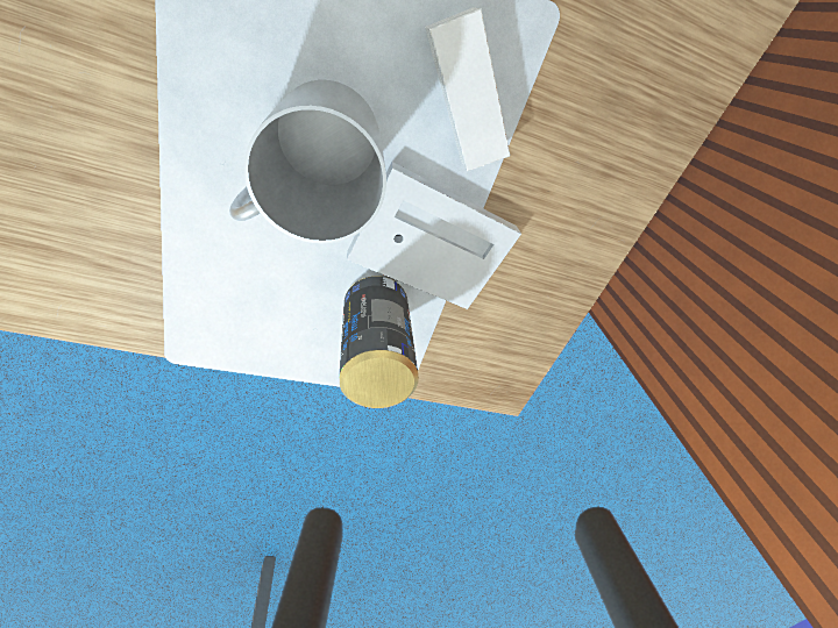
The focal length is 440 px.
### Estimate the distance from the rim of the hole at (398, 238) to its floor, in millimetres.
14

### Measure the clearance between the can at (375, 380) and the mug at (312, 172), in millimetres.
92

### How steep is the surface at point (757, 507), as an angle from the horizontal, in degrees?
90

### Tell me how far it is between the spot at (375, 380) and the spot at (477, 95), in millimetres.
233

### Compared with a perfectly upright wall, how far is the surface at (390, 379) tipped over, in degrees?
90

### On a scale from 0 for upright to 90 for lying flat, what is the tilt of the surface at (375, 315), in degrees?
0

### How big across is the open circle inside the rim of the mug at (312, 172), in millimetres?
82

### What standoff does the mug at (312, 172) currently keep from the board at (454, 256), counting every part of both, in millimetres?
13

